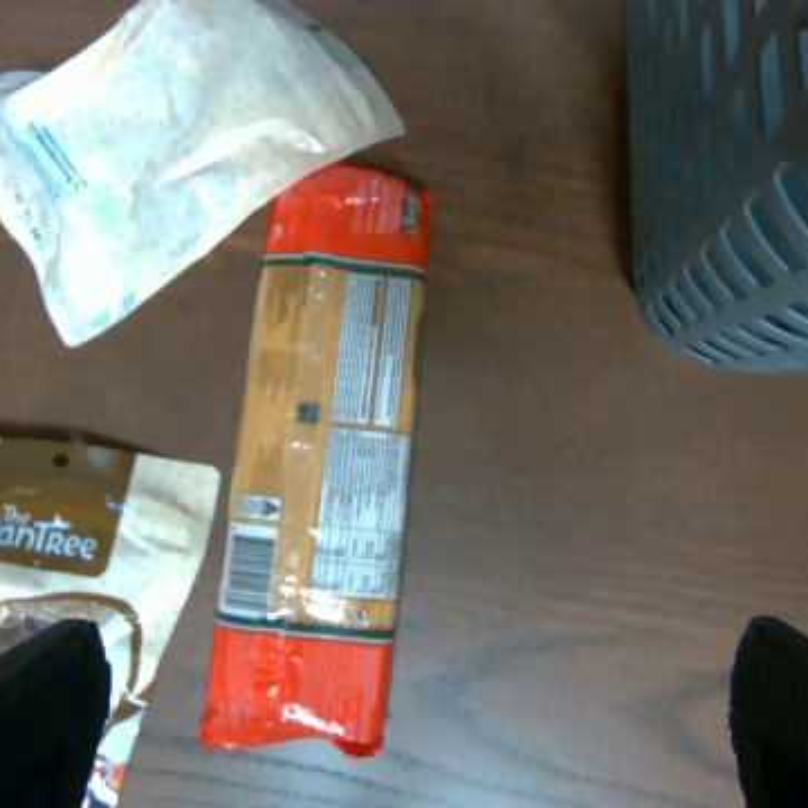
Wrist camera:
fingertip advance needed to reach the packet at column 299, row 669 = 18 centimeters
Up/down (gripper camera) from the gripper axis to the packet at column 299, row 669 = down
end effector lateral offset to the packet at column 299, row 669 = left by 5 centimeters
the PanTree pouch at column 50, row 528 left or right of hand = left
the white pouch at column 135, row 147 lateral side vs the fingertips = left
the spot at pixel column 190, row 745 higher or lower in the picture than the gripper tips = lower
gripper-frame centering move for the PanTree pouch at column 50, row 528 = left by 17 centimeters, down by 13 centimeters
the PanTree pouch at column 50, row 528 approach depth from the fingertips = 22 centimeters
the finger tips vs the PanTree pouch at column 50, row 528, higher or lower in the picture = lower
